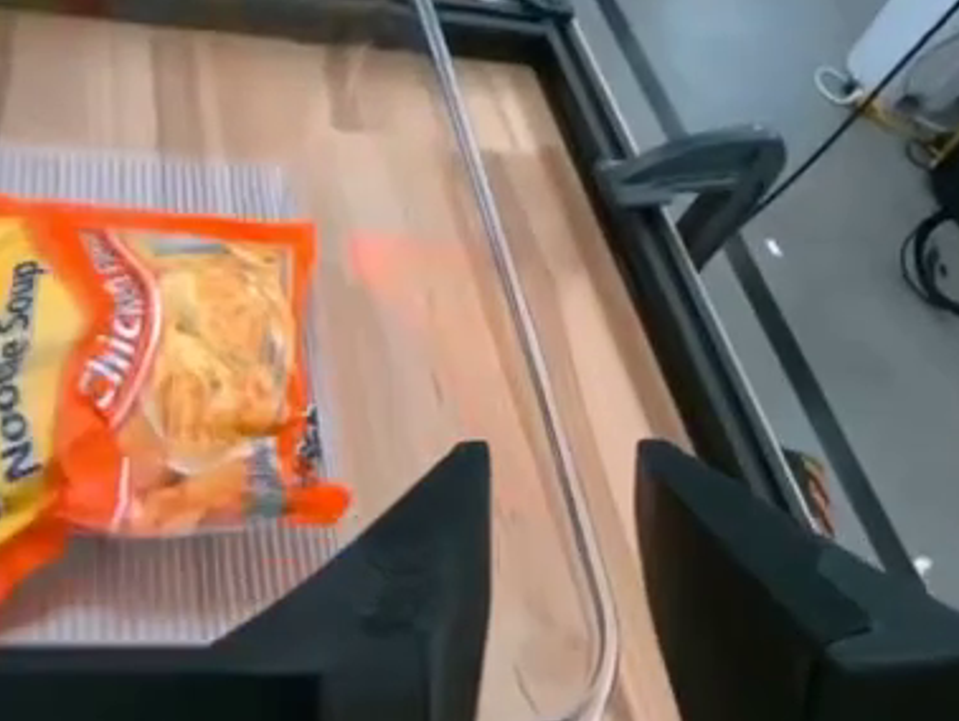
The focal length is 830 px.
The distance between the lens and the packet near x=79, y=397 is 0.192 m.
Aligning the TCP with the packet near x=79, y=397 requires a shift to the left.
